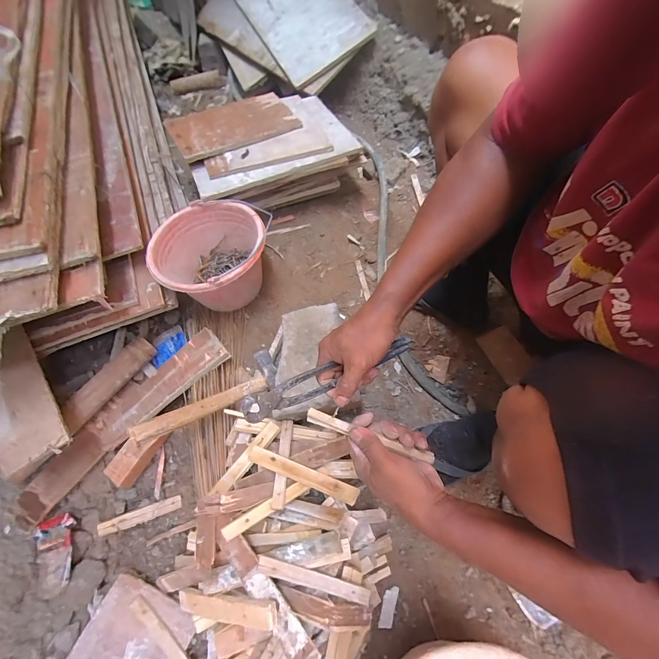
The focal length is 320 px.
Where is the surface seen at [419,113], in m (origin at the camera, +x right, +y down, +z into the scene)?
(0.288, -0.690, 1.021)

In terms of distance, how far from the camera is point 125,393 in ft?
2.334

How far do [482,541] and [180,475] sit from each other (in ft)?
1.911

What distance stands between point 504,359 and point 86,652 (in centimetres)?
91.3

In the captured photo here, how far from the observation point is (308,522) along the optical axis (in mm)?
501

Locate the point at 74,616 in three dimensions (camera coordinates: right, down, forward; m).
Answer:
(-0.440, 0.496, 0.553)

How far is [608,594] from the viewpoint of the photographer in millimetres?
245

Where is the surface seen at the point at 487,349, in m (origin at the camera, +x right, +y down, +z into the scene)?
(0.358, 0.045, 0.727)

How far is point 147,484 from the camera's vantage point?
2.169ft

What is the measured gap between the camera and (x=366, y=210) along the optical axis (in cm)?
98.9

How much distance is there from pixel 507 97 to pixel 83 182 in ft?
2.433

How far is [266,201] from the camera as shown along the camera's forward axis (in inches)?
33.54

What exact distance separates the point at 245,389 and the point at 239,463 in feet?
0.443

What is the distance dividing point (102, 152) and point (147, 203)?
0.434ft

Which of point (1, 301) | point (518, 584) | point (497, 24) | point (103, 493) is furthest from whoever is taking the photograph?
point (497, 24)

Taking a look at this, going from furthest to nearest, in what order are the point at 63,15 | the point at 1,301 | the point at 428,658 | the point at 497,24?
the point at 63,15 → the point at 497,24 → the point at 1,301 → the point at 428,658

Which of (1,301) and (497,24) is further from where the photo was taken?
(497,24)

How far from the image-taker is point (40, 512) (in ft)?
2.032

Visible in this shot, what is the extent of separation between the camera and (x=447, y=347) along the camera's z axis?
0.747 m

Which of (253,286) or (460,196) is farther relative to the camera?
(253,286)

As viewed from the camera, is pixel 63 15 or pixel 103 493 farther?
pixel 63 15

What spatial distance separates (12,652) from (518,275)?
0.978 m

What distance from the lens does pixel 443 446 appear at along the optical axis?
1.860 ft
